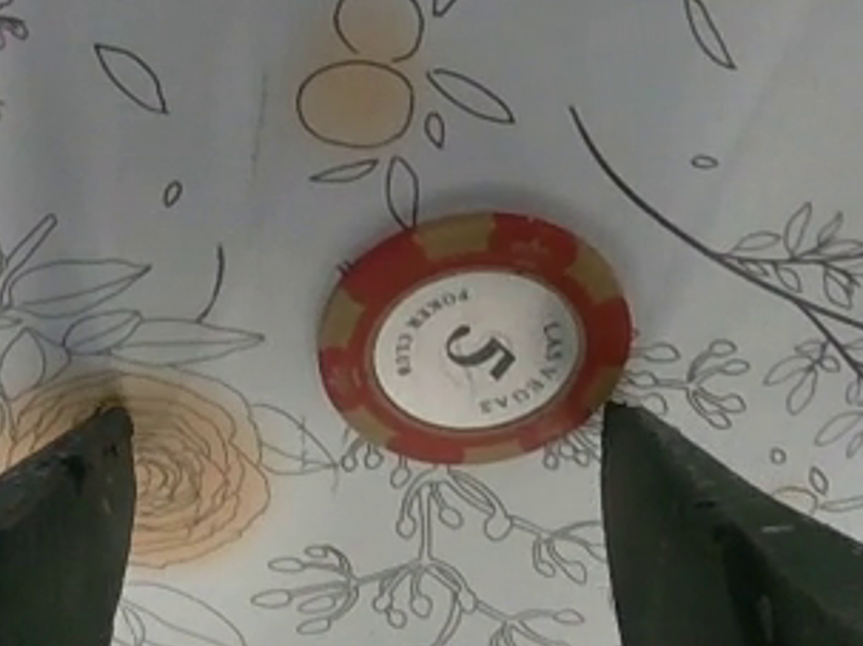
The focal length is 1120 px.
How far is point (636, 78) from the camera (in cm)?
12.3
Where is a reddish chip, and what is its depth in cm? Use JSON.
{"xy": [479, 334], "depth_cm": 14.2}
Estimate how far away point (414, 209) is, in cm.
13.2
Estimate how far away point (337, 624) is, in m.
0.179
